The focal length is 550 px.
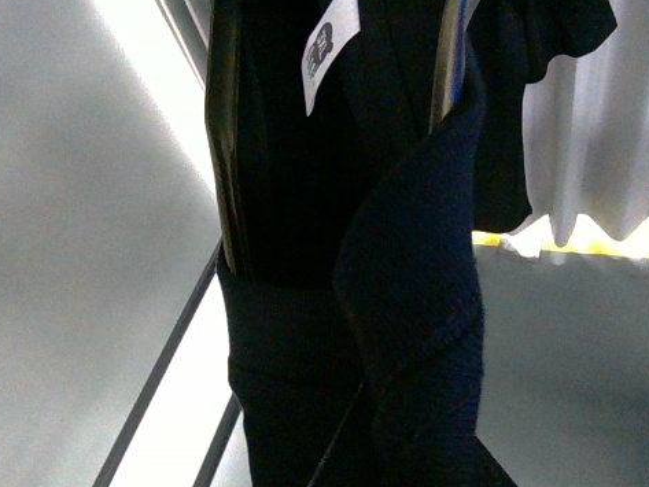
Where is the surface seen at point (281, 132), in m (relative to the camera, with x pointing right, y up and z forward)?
(-0.012, 0.031, 0.158)

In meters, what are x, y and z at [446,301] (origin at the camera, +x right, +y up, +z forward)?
(0.014, -0.007, 0.064)

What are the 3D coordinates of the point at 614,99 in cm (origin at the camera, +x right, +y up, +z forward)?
(57.6, 28.6, 109.0)

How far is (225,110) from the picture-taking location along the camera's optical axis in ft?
0.51

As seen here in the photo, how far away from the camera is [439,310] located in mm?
64

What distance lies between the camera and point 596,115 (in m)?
1.13

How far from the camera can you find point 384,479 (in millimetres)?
63

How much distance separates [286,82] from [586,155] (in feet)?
4.08

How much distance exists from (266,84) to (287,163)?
0.02m

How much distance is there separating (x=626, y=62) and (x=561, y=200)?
1.126ft

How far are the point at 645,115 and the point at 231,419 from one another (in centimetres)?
95.9

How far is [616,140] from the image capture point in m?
1.15

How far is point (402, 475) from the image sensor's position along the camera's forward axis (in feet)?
0.21

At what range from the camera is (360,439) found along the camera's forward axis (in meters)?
0.07

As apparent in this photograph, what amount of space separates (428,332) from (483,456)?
18 mm

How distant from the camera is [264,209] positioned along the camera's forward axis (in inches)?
6.07

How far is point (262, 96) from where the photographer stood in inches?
6.24

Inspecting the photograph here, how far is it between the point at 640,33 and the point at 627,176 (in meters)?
0.32
